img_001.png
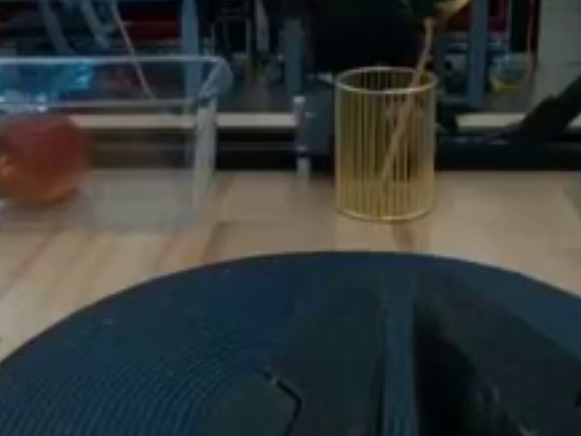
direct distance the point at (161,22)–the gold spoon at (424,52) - 292.6 cm
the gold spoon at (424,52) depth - 69.7 cm
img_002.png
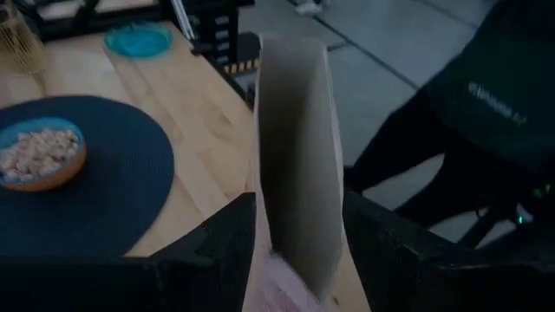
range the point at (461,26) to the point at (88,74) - 399.9 cm
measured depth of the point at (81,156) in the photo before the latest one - 64.3 cm
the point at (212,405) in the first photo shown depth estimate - 44.2 cm
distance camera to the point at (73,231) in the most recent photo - 38.8 cm
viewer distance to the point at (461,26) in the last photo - 331.2 cm
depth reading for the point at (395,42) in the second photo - 289.3 cm
